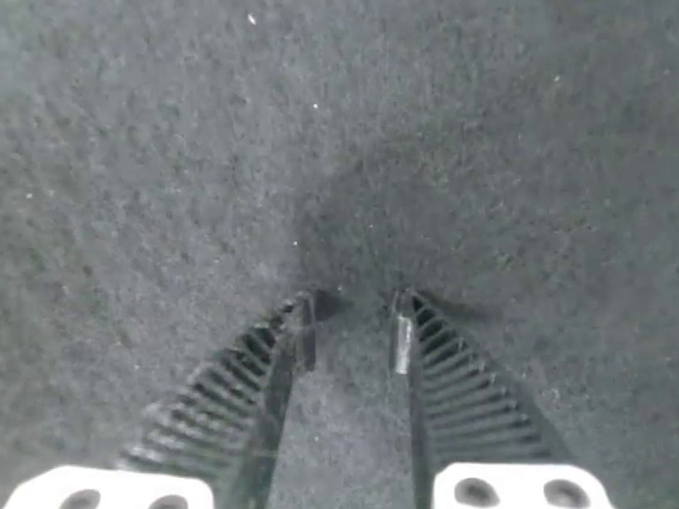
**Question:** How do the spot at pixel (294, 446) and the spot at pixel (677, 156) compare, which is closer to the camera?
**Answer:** The spot at pixel (677, 156).

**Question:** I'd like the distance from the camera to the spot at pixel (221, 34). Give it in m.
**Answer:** 0.113 metres.

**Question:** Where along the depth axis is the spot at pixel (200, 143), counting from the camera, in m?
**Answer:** 0.120 metres.

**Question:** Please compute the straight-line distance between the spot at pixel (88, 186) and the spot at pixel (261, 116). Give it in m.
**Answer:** 0.044 metres.

